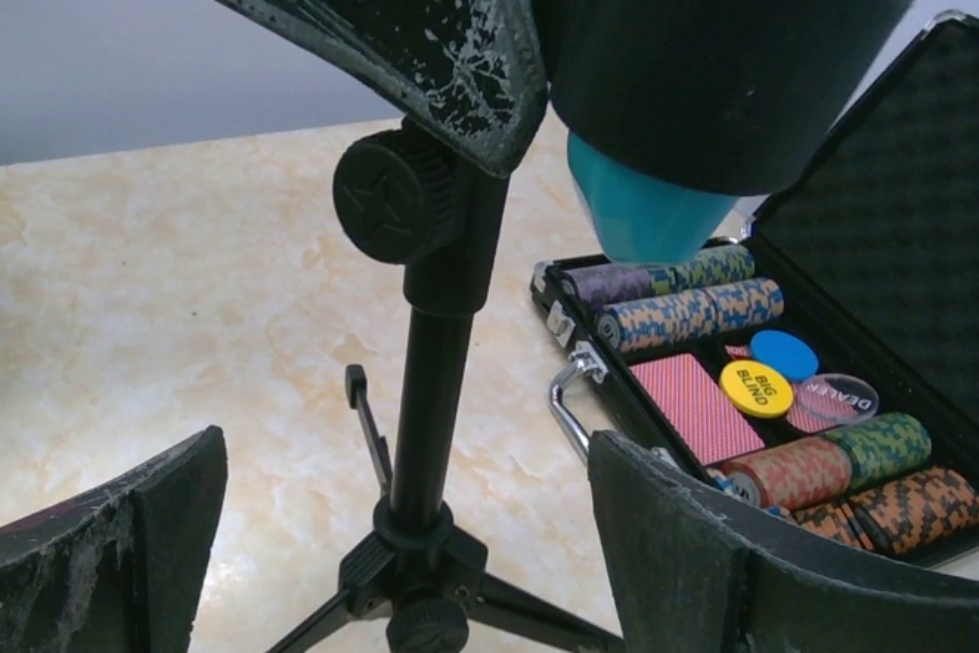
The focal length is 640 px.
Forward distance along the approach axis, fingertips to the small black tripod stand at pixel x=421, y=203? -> About 0.007 meters
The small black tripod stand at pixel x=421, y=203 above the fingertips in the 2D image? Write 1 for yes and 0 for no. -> 1
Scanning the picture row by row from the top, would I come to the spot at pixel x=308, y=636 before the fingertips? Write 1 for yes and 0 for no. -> 0
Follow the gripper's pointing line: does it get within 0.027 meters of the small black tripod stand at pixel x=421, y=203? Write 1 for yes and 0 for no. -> 0
